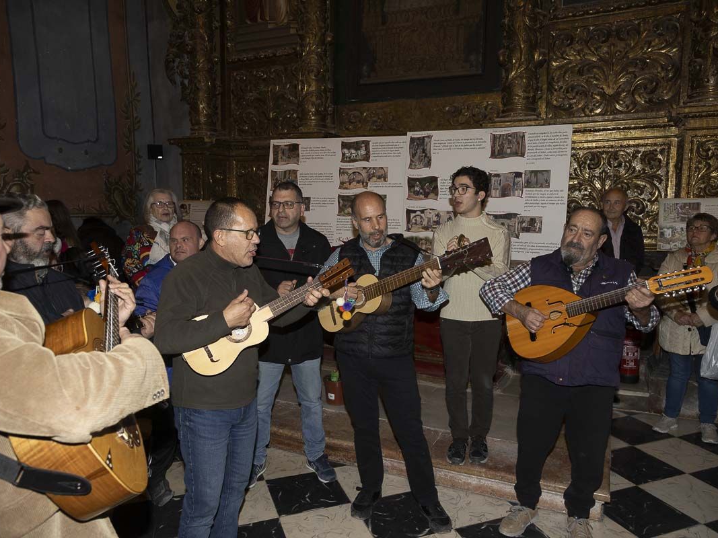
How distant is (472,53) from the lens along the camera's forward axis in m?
5.70

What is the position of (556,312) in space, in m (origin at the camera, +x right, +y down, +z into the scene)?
(1.15, 0.25, 2.76)

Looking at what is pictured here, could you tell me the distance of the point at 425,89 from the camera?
237 inches

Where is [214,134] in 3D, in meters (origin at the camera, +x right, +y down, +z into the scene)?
(-2.20, -2.04, 7.24)

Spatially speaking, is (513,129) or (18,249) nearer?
(18,249)

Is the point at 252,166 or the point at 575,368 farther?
the point at 252,166

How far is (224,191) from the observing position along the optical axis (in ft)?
24.1

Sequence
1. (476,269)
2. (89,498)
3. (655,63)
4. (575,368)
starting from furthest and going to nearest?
1. (655,63)
2. (476,269)
3. (575,368)
4. (89,498)

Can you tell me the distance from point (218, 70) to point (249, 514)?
250 inches

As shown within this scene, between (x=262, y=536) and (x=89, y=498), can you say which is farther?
(x=262, y=536)

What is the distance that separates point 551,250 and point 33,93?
6826mm

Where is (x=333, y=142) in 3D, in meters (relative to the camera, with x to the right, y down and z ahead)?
(-0.32, -1.56, 5.87)

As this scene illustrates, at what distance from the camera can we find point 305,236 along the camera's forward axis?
140 inches

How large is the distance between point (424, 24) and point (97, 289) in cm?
521

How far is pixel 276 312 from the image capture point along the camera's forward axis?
8.35ft

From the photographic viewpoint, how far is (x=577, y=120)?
17.2 feet

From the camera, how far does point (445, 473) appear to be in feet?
11.4

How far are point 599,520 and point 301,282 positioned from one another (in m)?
2.51

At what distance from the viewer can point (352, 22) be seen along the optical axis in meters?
6.31

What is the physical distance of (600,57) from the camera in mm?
5143

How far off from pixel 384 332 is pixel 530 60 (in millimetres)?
4110

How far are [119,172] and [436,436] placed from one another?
6.33 m

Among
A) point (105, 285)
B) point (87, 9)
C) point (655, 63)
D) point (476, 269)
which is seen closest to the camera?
point (105, 285)
